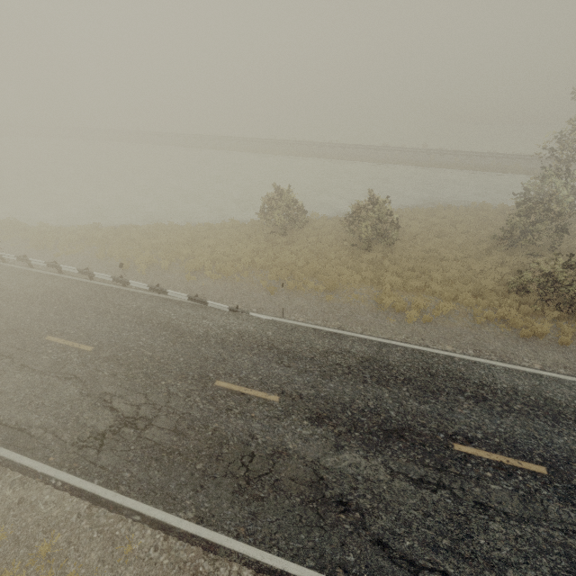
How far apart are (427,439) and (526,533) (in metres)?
2.53

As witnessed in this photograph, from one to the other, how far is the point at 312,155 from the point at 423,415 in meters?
33.4

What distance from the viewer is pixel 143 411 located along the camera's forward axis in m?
8.95

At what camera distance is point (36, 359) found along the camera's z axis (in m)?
10.6

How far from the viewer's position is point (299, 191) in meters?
26.5

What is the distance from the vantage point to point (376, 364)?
10375 mm

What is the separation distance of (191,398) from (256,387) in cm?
212

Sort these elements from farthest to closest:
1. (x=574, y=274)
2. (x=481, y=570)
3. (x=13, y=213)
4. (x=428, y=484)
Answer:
1. (x=13, y=213)
2. (x=574, y=274)
3. (x=428, y=484)
4. (x=481, y=570)

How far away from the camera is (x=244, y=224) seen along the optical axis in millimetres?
19344

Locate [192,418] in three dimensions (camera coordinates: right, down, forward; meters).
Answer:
(-2.92, 3.97, 8.78)

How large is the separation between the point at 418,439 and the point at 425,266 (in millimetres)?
9692

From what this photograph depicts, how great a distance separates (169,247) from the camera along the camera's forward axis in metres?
17.4

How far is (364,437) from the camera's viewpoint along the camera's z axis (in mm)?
8273

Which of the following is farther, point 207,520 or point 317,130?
point 317,130

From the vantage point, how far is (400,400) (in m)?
9.21

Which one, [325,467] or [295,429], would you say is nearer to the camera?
[325,467]

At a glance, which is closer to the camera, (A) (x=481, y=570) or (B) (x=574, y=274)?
(A) (x=481, y=570)

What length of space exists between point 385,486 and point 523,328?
8.86 m

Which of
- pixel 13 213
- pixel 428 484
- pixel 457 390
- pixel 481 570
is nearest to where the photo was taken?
pixel 481 570

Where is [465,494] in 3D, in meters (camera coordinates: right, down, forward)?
(4.43, 5.15, 7.18)
